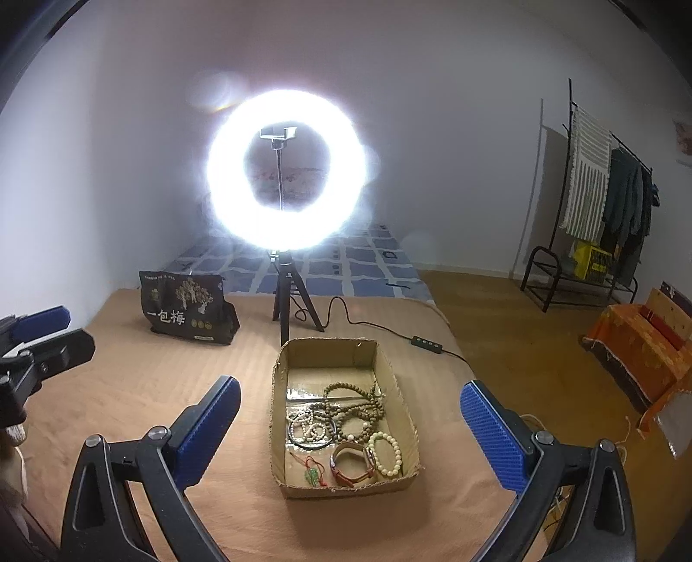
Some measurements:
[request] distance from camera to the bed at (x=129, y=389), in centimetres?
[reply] 35.0 cm
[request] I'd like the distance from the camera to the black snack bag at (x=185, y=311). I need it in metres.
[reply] 0.486 m
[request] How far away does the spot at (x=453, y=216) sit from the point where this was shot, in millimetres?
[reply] 1687 mm
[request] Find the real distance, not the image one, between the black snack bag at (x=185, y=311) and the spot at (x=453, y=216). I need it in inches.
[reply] 67.7 in
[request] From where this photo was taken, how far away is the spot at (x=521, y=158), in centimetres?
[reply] 145.6 cm
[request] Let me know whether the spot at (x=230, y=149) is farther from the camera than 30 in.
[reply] no
